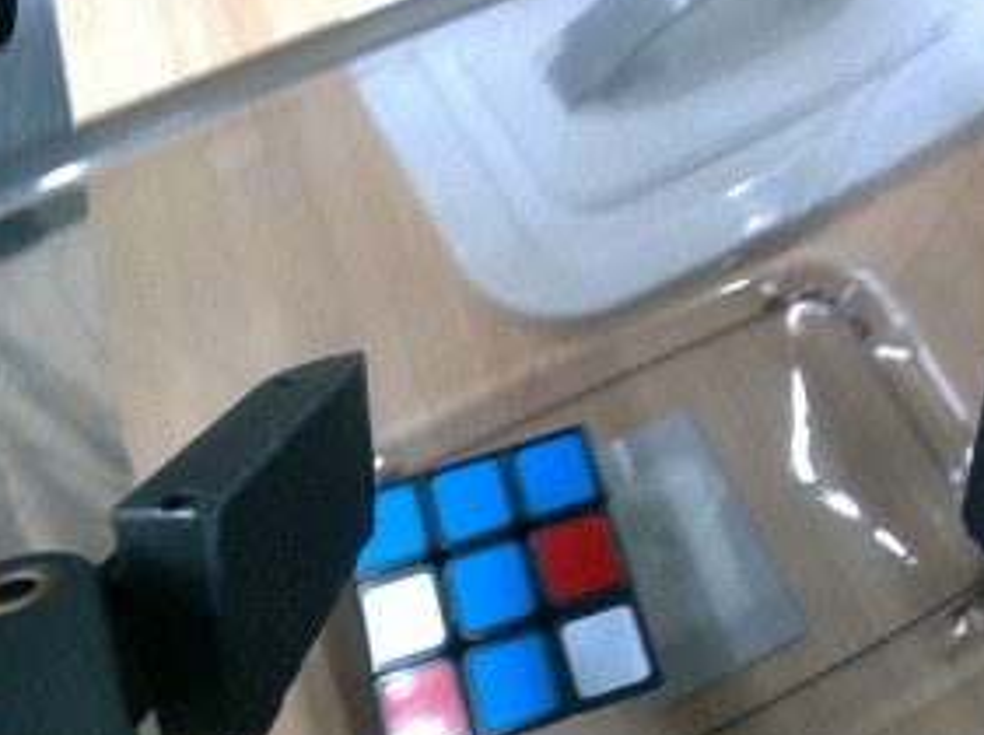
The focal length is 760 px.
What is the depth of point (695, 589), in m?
0.21
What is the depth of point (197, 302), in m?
0.25
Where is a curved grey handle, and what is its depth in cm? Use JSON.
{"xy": [604, 47], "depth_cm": 28.0}
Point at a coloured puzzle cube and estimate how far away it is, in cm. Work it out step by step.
Position in the image: (509, 645)
Edge pixels: (448, 470), (528, 731)
Apparent size = sqrt((528 - 448)^2 + (731 - 470)^2) = 273 px
Actual size ≈ 5.4 cm
Distance from the camera = focal length * actual size / apparent size = 760 * 5.4 / 273 = 15.0 cm
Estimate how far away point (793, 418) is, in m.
0.23
